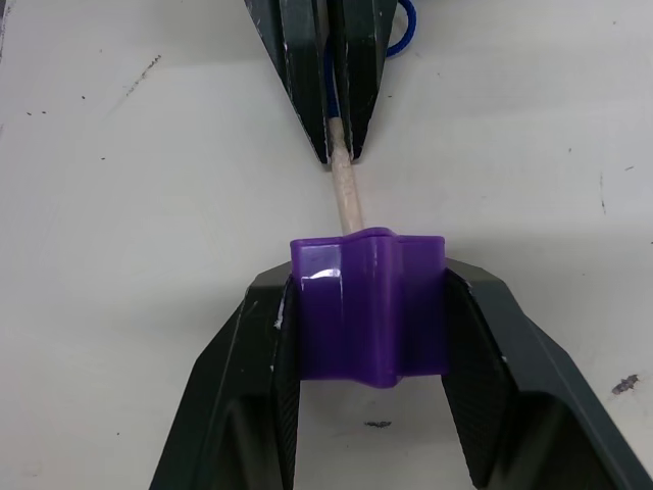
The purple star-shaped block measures 29 millimetres across.
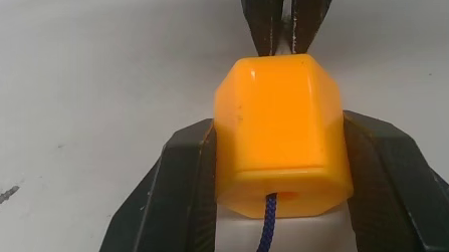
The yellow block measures 28 millimetres across.
